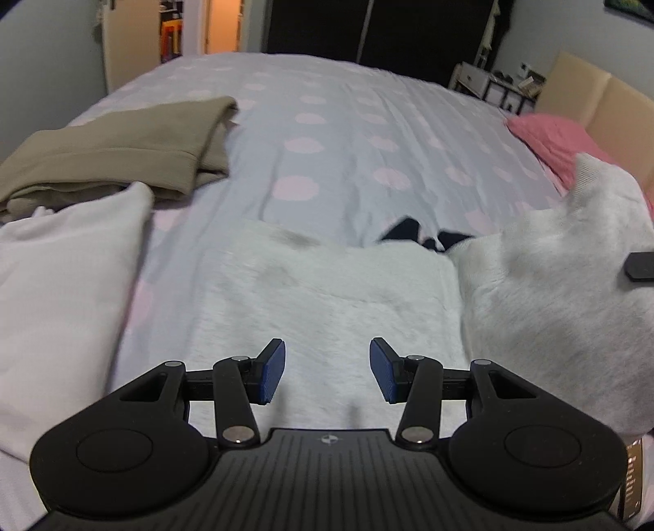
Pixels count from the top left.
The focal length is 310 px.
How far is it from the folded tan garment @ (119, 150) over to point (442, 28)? 212.4 centimeters.
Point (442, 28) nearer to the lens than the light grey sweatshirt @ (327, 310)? No.
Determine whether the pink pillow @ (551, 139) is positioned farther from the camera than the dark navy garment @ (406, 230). Yes.
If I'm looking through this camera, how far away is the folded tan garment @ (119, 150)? 33.8 centimeters.
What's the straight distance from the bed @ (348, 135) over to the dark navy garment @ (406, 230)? 32.5 centimeters.
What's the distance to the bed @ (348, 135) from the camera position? 60.2 centimeters.
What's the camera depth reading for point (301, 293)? 30.8 centimeters.
